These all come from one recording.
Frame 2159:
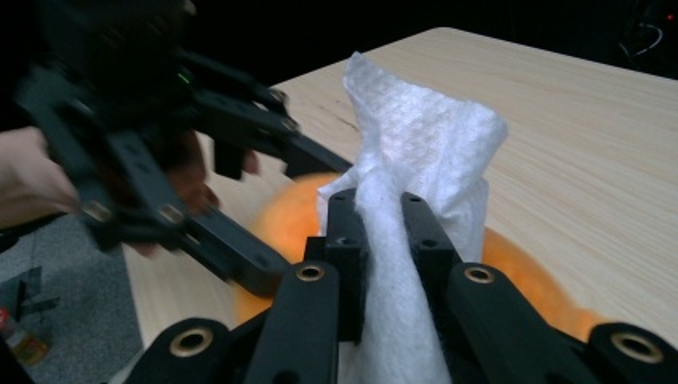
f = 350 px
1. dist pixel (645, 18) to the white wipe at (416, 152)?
170.7 centimeters
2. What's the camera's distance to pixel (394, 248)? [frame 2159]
7.9 centimeters
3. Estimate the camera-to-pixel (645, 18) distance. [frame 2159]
127.5 centimeters
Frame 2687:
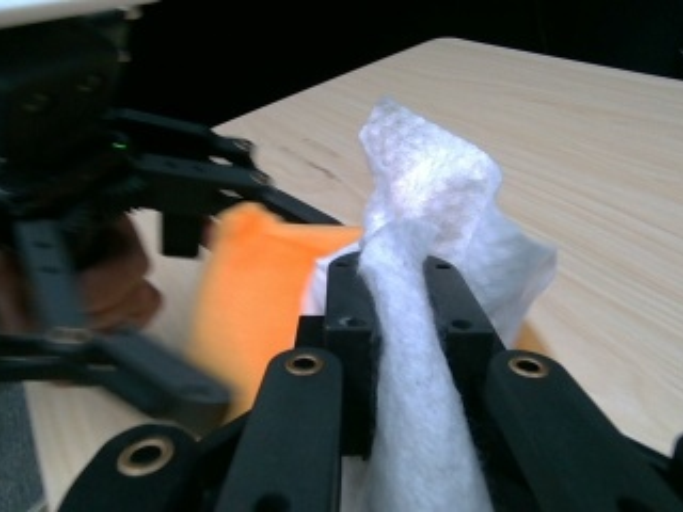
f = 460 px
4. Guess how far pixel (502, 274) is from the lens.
12.1 centimeters
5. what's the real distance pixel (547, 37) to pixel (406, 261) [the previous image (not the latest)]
160.0 centimeters
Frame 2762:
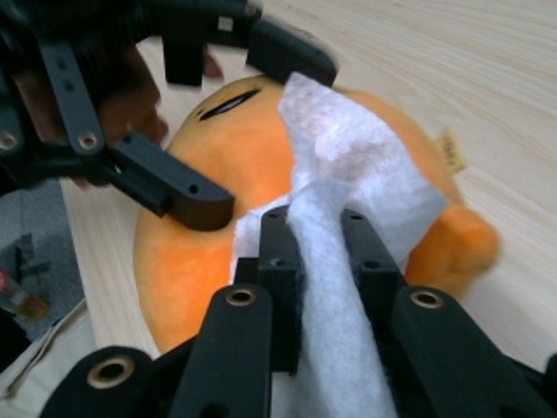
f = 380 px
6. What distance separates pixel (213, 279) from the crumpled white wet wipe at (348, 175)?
5.4 centimeters
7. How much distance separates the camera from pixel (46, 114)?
13.8 centimeters
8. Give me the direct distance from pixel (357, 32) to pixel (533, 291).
26.6 centimeters
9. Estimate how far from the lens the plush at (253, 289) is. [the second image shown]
13.3 centimeters
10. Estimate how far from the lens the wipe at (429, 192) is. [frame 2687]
13.0 centimeters
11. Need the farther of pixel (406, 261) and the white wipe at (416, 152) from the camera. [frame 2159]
the white wipe at (416, 152)
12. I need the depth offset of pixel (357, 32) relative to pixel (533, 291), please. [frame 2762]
17.8 centimeters
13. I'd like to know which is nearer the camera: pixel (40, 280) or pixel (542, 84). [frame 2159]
pixel (542, 84)
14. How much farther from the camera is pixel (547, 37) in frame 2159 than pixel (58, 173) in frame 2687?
116.9 centimeters
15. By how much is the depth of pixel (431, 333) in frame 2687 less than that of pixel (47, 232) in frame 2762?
129.8 centimeters
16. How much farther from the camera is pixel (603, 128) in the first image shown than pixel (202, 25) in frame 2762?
18.8 centimeters
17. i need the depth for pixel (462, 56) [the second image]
58.0 centimeters
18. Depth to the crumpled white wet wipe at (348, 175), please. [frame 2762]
12.2 centimeters
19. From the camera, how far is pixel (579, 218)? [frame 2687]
31.1 centimeters
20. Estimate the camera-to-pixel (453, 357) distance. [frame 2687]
7.9 centimeters
